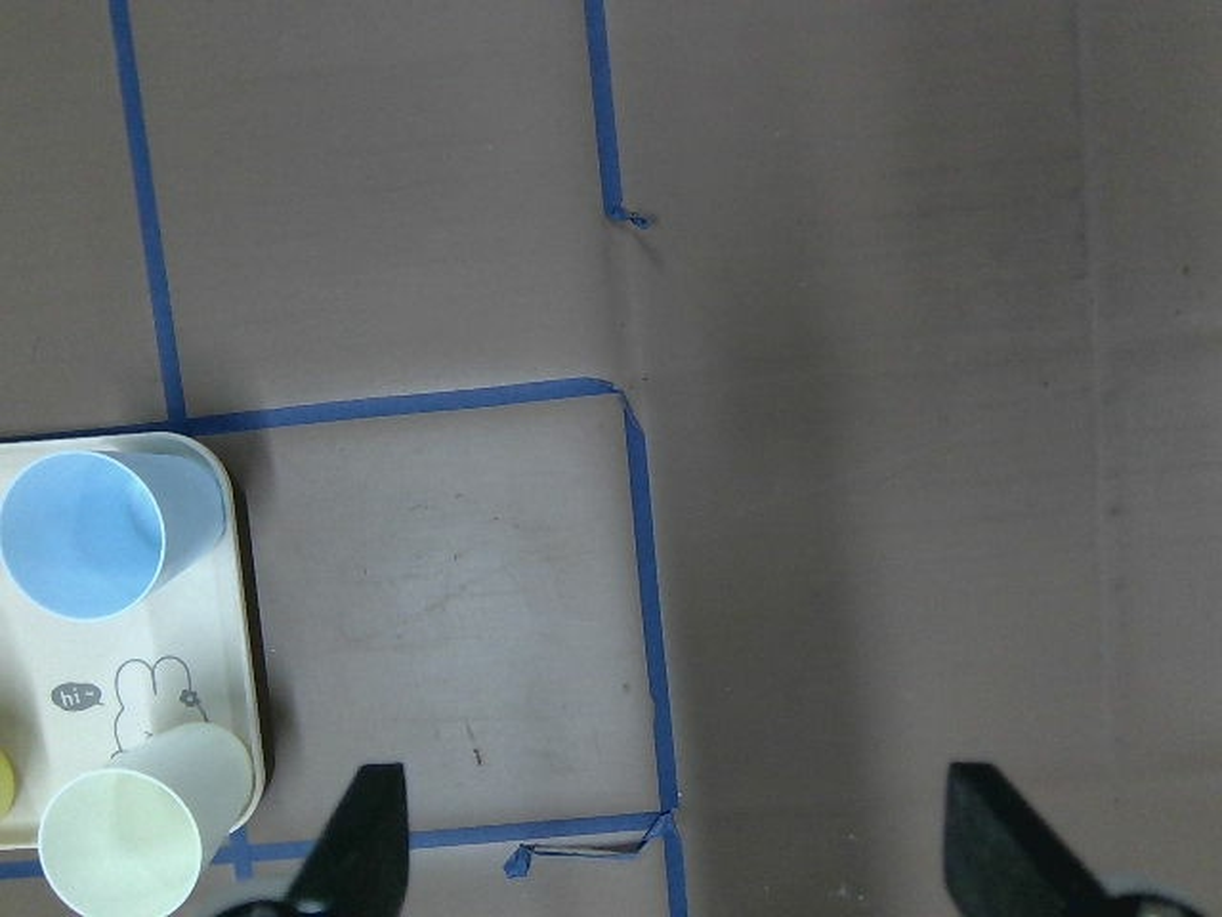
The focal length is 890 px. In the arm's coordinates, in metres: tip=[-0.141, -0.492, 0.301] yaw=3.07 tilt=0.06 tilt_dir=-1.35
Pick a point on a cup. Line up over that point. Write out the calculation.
Cup: pixel (128, 835)
Spot straight below the gripper: (655, 539)
Offset right in the picture ≈ -0.276 m
Offset up in the picture ≈ -0.144 m
Picture right, in the arm's axes = (cos(yaw), sin(yaw)) = (cos(3.07), sin(3.07)) = (-0.997, 0.072)
Picture up, in the arm's axes = (-sin(yaw), cos(yaw)) = (-0.072, -0.997)
Move = offset right × picture right + offset up × picture up = -0.276 × (-0.997, 0.072) + (-0.144) × (-0.072, -0.997) = (0.286, 0.124) m
Target = tip + move = (-0.141, -0.492) + (0.286, 0.124) = (0.145, -0.368) m
Distance to move = √(0.286² + 0.124²) = 0.312 m
Lined up already (within 0.02 m)? 0.312 ≥ 0.02, so no
